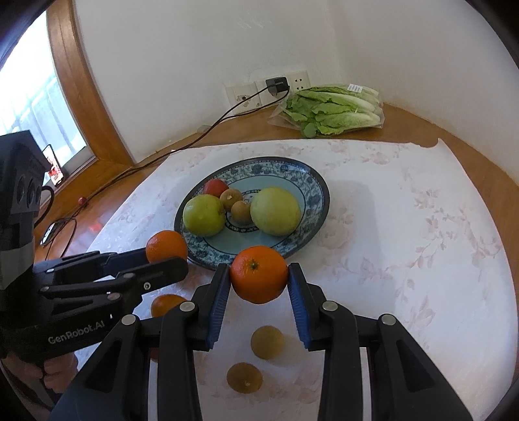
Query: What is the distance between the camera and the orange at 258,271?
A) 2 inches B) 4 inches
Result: B
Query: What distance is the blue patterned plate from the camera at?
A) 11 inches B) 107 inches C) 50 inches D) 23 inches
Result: A
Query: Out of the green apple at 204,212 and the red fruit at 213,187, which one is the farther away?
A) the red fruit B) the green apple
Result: A
